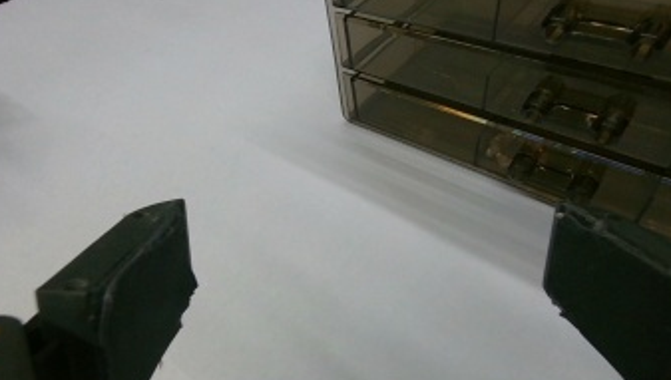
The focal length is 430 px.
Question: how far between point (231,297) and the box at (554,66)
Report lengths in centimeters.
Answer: 15.9 centimetres

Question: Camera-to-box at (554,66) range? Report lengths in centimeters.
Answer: 15.7 centimetres

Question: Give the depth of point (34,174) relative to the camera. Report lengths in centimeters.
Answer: 26.5 centimetres

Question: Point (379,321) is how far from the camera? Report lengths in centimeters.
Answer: 17.4 centimetres

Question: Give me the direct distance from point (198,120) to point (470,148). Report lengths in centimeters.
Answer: 17.0 centimetres

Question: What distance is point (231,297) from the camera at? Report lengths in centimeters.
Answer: 19.0 centimetres

